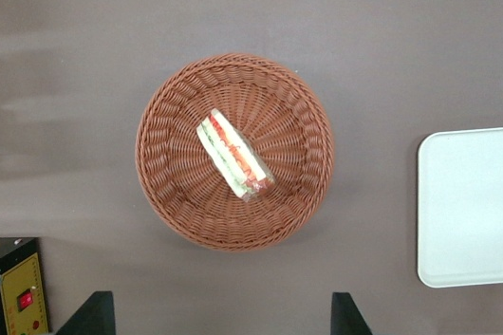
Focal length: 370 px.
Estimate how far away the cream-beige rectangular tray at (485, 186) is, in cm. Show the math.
Actual size ~ 26.5 cm
Edges: (485, 129), (485, 283)
Size in the image = 283 - 129 = 154 px
Depth = focal length * actual size / size in the image = 370 * 26.5 / 154 = 63.7 cm
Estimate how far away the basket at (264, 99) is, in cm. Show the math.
Actual size ~ 29.1 cm
Edges: (234, 54), (234, 251)
Size in the image = 251 - 54 = 197 px
Depth = focal length * actual size / size in the image = 370 * 29.1 / 197 = 54.7 cm
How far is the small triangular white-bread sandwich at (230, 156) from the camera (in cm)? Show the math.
Actual size ~ 5.2 cm
Edges: (217, 167), (248, 143)
Size in the image = sqrt((248 - 217)**2 + (167 - 143)**2) = 39 px
Depth = focal length * actual size / size in the image = 370 * 5.2 / 39 = 49.3 cm
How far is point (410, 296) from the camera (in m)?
0.64
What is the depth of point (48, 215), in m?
0.62
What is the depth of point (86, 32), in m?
0.56
